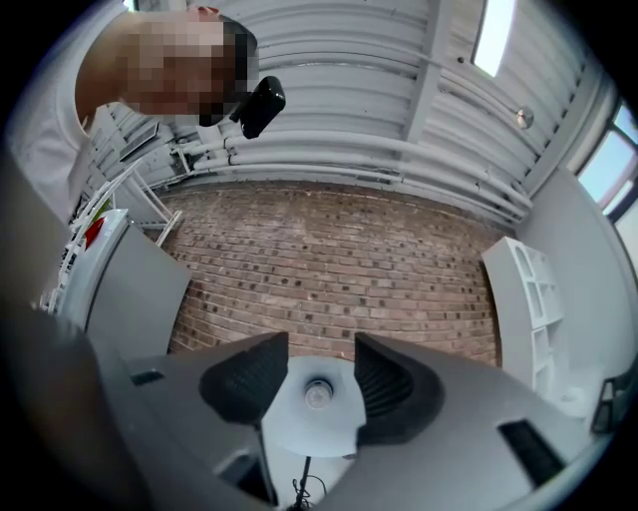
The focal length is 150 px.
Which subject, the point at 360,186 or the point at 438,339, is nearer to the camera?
the point at 438,339

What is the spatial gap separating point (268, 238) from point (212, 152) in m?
1.317

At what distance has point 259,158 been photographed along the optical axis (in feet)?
3.684

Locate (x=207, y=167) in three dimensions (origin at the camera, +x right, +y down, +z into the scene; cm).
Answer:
(-112.3, -88.2, 117.3)

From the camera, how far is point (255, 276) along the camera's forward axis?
0.859 metres

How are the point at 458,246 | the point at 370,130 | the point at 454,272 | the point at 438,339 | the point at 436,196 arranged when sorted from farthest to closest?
the point at 436,196, the point at 370,130, the point at 458,246, the point at 454,272, the point at 438,339

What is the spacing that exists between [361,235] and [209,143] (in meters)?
1.577

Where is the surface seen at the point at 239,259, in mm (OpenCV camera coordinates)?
(-526, 30, 915)

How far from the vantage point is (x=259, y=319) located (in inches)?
29.05

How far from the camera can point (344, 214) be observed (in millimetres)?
1125

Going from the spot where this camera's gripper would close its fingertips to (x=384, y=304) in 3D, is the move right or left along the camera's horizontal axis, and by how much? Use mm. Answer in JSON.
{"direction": "right", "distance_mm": 366}

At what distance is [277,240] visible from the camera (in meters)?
0.993

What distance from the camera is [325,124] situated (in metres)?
1.150

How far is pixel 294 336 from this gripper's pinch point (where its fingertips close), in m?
0.706

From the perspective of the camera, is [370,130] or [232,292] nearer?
[232,292]

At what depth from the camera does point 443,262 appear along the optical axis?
92.2 centimetres

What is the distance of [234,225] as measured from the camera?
1.066 meters

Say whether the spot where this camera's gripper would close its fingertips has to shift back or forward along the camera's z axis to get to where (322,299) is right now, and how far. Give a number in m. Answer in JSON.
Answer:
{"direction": "forward", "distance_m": 0.694}

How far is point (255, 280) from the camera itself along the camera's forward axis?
84.7cm

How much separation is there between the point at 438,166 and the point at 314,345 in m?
1.898

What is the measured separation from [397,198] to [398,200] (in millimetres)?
30

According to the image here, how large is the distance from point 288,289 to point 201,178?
1886 mm

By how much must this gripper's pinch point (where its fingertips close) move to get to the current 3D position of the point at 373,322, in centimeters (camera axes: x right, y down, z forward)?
(28.9, 30.6, 63.3)

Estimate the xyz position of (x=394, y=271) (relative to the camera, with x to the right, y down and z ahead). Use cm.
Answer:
(46.3, 10.4, 88.7)

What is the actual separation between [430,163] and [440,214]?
0.533 m

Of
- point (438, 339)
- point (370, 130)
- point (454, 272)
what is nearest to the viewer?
point (438, 339)
